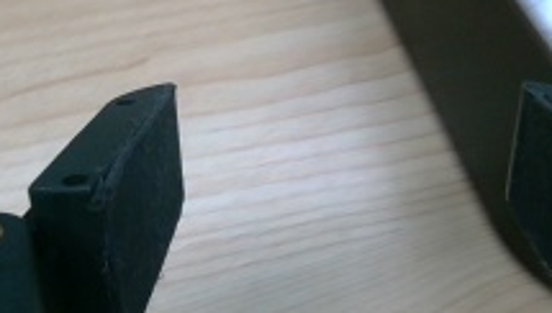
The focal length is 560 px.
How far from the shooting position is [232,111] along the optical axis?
0.613 feet

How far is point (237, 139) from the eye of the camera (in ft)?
0.593

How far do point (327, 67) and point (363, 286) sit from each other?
0.260ft

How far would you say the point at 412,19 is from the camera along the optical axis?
0.186 metres

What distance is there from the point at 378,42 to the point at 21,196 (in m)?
0.129

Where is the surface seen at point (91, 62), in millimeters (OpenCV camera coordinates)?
(-64, -33, 198)

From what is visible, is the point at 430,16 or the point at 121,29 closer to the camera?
the point at 430,16

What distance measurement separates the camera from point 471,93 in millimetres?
158

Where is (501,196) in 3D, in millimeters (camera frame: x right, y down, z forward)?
(64, 11, 154)

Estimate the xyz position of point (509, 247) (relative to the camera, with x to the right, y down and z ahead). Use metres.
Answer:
(0.068, 0.026, 0.158)

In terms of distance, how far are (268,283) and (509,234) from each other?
0.070 metres

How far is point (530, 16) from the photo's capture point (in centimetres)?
12.4

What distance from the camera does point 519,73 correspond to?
0.131m

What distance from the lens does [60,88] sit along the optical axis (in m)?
0.192

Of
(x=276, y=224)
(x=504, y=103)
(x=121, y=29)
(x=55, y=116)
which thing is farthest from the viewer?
(x=121, y=29)

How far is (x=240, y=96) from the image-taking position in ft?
0.622

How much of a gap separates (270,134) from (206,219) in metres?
0.035

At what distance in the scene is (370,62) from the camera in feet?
0.649

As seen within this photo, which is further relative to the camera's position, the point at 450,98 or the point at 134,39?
the point at 134,39

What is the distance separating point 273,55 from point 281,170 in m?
0.048

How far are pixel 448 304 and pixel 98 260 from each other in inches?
4.28

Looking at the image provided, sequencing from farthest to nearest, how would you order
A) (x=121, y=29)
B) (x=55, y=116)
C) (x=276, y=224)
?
(x=121, y=29)
(x=55, y=116)
(x=276, y=224)
